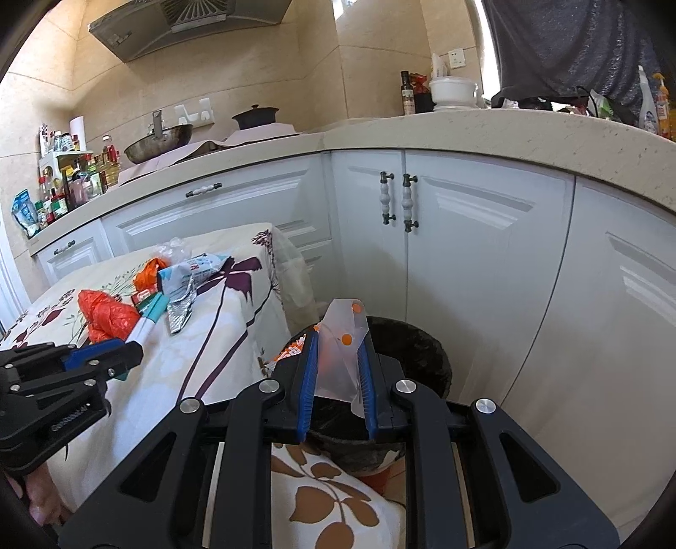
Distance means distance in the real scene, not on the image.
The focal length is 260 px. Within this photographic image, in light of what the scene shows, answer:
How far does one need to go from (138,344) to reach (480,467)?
200 millimetres

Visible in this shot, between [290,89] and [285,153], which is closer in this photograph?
[285,153]

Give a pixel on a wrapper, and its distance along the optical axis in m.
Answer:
[342, 351], 0.113 m

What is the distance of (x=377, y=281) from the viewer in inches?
29.61

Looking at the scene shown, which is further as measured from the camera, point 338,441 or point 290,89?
point 290,89

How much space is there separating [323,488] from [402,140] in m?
0.51

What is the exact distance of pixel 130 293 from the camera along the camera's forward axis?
0.30 m

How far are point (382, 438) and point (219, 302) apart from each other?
0.770ft

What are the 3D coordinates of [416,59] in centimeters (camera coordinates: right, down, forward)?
(32.7, -90.3, 79.1)

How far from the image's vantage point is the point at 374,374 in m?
0.09

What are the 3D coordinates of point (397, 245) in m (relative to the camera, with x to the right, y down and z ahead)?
(0.136, -0.064, 0.597)

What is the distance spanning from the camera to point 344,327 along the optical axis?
0.377ft

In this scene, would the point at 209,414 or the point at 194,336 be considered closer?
the point at 209,414

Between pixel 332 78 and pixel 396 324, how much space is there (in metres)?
0.94

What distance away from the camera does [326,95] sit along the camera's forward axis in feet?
3.01

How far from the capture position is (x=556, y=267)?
24.1 cm

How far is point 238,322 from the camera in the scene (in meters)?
0.23

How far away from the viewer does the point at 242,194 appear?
74.7cm
